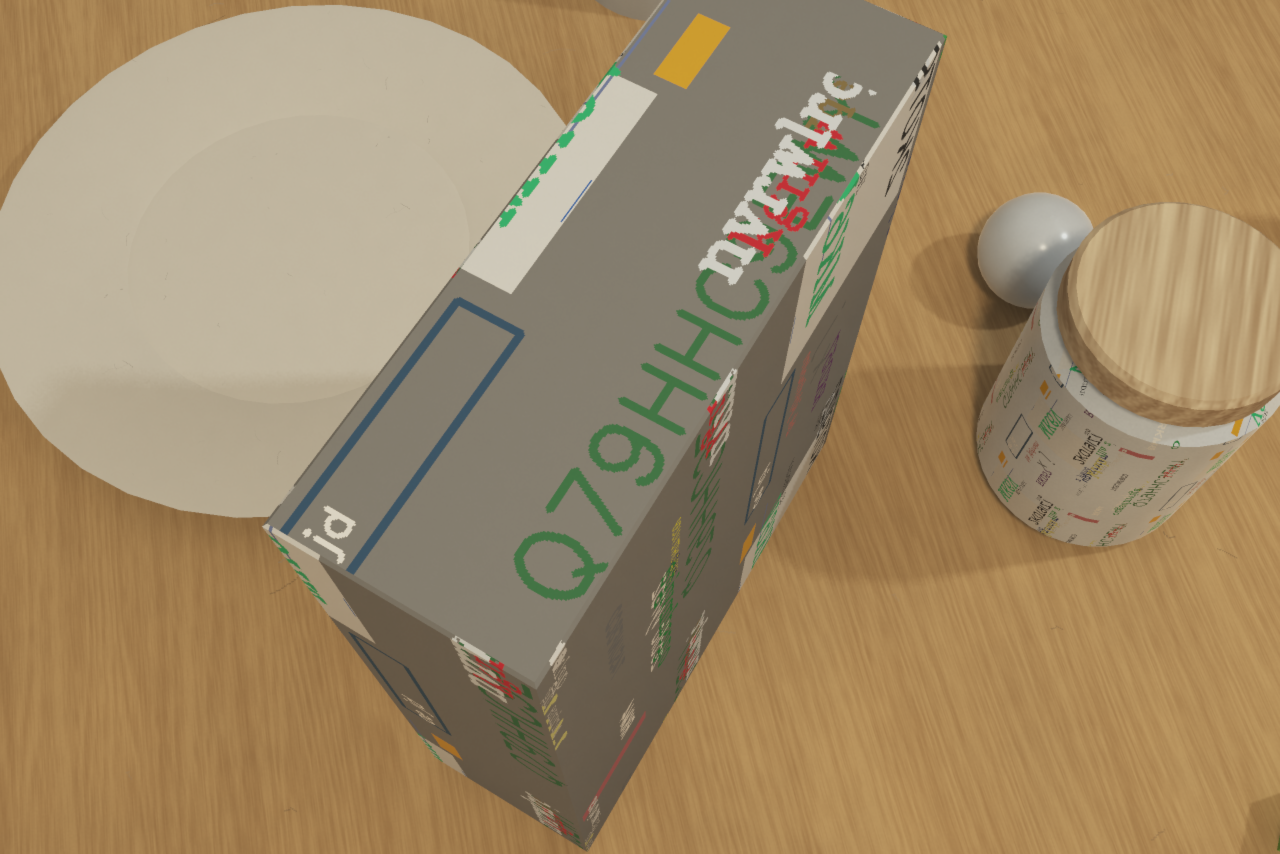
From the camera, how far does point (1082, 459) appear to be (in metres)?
0.400

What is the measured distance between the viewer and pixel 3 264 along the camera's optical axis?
0.492 m

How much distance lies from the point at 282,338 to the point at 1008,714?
0.293 metres

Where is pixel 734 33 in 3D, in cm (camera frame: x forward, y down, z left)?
(28.1, -8.5, -2.0)

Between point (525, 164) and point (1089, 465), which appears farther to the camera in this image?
point (525, 164)

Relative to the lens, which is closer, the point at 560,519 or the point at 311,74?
the point at 560,519

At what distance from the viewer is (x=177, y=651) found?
44.2cm

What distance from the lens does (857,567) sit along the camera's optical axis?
45.4 cm

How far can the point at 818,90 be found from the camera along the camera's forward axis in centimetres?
27.4

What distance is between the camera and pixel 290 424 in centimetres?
47.0

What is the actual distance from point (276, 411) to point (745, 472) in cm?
22.0

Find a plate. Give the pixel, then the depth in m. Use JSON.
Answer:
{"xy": [249, 240], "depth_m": 0.508}

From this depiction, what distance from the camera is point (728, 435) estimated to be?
0.898ft

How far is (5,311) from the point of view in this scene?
1.585 feet

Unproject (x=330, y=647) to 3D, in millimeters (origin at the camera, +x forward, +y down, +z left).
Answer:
(442, 75, 105)

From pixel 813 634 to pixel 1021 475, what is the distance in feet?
0.289

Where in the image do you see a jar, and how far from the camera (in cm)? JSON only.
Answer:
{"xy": [1135, 374], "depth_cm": 36.2}

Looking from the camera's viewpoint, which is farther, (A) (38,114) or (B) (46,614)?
(A) (38,114)

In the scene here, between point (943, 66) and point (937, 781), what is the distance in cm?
29.7
